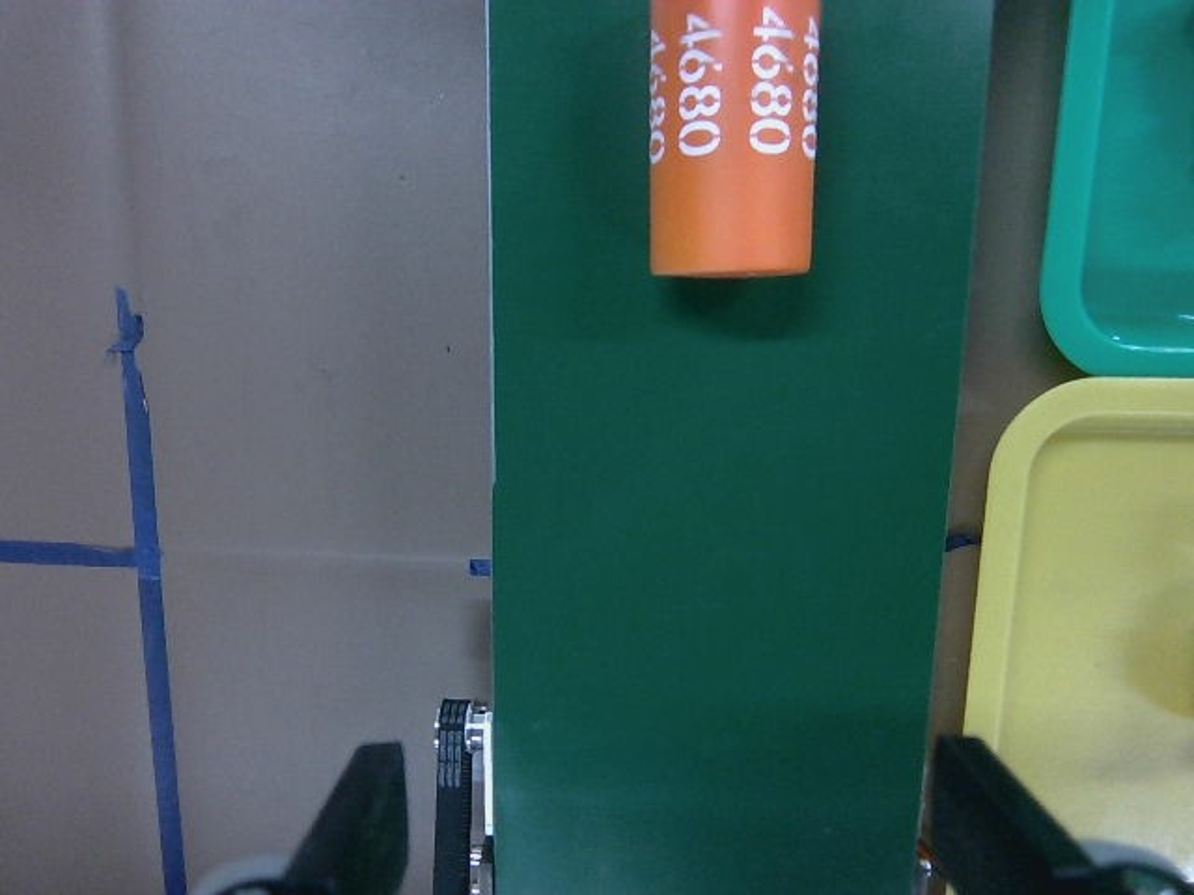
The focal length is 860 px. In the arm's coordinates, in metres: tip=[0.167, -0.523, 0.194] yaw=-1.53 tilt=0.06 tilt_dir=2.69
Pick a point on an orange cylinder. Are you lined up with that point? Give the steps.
Orange cylinder: at (735, 64)
Going straight down, the gripper lands at: (650, 566)
Offset right in the image ≈ 0.022 m
Offset up in the image ≈ 0.144 m
Image right, in the arm's axes = (cos(yaw), sin(yaw)) = (cos(-1.53), sin(-1.53)) = (0.041, -0.999)
Image up, in the arm's axes = (-sin(yaw), cos(yaw)) = (0.999, 0.041)
Move = offset right × image right + offset up × image up = 0.022 × (0.041, -0.999) + 0.144 × (0.999, 0.041) = (0.145, -0.016) m
Goal = tip + move = (0.167, -0.523) + (0.145, -0.016) = (0.312, -0.539) m
Length of the move = √(0.145² + (-0.016)²) = 0.146 m
Lined up (within 0.02 m)? 0.146 ≥ 0.02, so no
